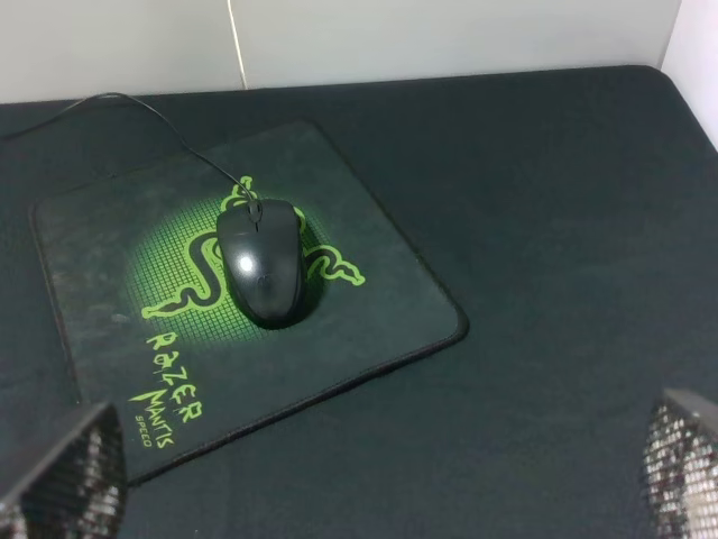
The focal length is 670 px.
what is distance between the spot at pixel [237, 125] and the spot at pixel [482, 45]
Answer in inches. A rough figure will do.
9 inches

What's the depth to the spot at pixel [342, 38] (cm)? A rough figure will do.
61 centimetres

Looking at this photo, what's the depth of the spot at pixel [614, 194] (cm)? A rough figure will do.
52 centimetres

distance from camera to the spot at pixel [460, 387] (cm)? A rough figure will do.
41 centimetres

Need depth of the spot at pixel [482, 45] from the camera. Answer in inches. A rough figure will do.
25 inches

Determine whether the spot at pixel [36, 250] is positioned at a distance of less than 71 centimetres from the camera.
yes

